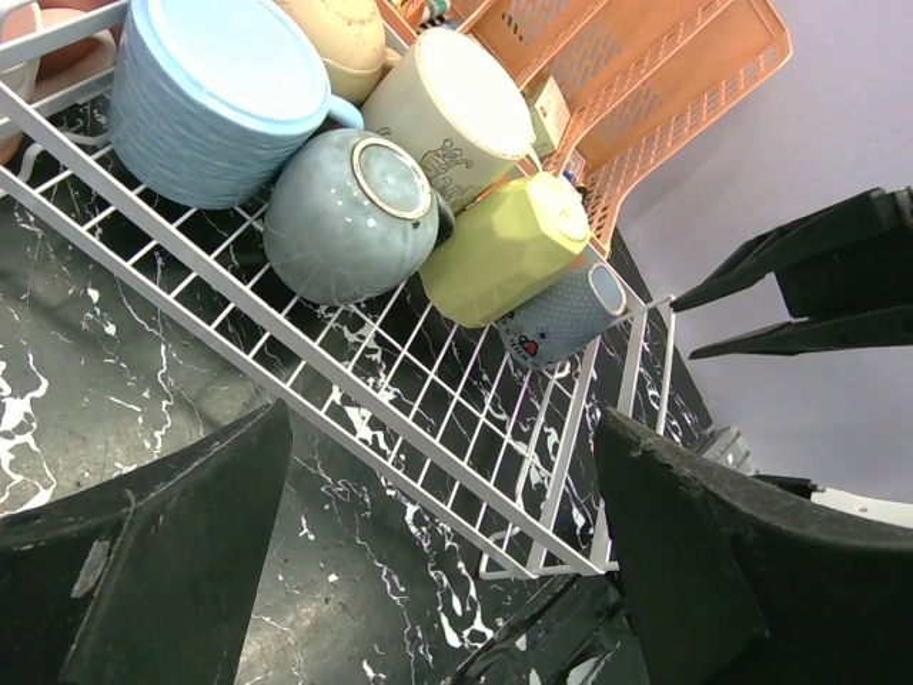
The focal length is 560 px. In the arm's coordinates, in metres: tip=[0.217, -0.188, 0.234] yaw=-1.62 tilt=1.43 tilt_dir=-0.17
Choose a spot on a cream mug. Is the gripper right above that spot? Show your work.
Cream mug: at (448, 103)
Spot straight below the gripper: (178, 534)
Offset right in the picture ≈ 0.053 m
Offset up in the picture ≈ 0.233 m
Picture right, in the arm's axes = (cos(yaw), sin(yaw)) = (cos(-1.62), sin(-1.62)) = (-0.049, -0.999)
Picture up, in the arm's axes = (-sin(yaw), cos(yaw)) = (0.999, -0.049)
Move = offset right · picture right + offset up · picture up = 0.053 · (-0.049, -0.999) + 0.233 · (0.999, -0.049) = (0.230, -0.064) m
Goal = tip + move = (0.217, -0.188) + (0.230, -0.064) = (0.447, -0.252) m
Distance to move = √(0.230² + (-0.064)²) = 0.239 m
Lined up (within 0.02 m)? 0.239 ≥ 0.02, so no
